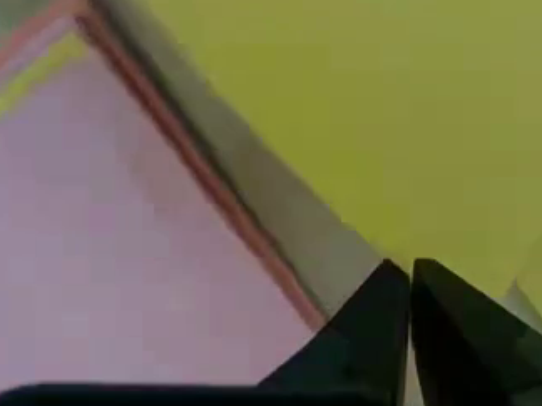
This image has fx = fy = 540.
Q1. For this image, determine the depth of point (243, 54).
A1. 0.156 m

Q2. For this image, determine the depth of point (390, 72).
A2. 0.149 m

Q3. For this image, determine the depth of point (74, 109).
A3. 0.165 m

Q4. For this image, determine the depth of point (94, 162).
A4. 0.169 m

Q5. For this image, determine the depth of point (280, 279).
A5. 0.169 m

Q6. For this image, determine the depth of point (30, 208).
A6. 0.175 m

